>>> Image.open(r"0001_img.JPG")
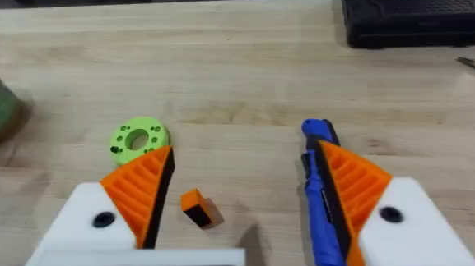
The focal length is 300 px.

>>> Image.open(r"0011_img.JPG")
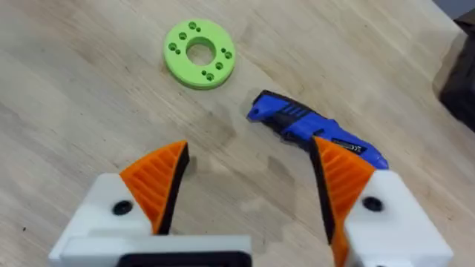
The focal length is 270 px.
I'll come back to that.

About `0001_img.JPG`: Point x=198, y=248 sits 15.4 in from the camera.
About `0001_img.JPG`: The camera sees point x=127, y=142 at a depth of 18.6 in.
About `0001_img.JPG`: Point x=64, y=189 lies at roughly 18.1 in from the camera.
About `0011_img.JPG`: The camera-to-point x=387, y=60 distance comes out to 17.2 in.
